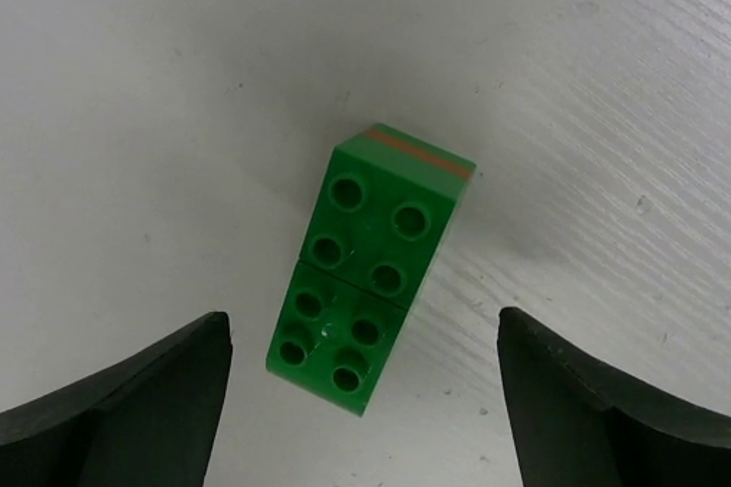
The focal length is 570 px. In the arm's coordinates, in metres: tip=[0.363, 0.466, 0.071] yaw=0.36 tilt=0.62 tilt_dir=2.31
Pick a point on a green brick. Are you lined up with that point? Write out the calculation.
Green brick: at (338, 332)
Where the gripper would land if lowered vertically: (363, 320)
Error right in the picture ≈ -0.006 m
Error up in the picture ≈ -0.003 m
Picture right, in the arm's axes = (cos(yaw), sin(yaw)) = (cos(0.36), sin(0.36)) = (0.936, 0.352)
Picture up, in the arm's axes = (-sin(yaw), cos(yaw)) = (-0.352, 0.936)
Move = error right · picture right + error up · picture up = -0.006 · (0.936, 0.352) + (-0.003) · (-0.352, 0.936) = (-0.005, -0.005) m
Goal = tip + move = (0.363, 0.466) + (-0.005, -0.005) = (0.358, 0.461) m
Distance to move = √((-0.005)² + (-0.005)²) = 0.007 m
Lined up (within 0.02 m)? 0.007 < 0.02, so yes
